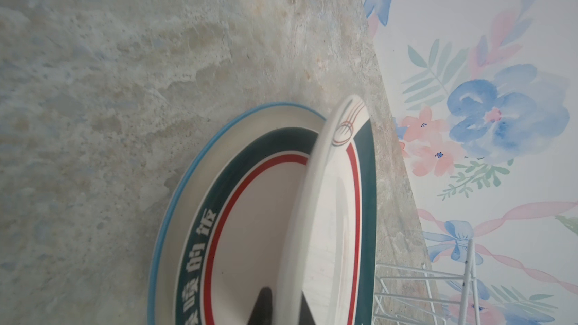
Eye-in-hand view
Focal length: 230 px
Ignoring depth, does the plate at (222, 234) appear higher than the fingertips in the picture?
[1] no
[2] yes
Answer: 2
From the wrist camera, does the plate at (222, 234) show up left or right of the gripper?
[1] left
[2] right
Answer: 1
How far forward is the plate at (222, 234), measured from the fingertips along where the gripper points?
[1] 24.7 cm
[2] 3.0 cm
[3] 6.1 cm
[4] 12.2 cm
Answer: 2
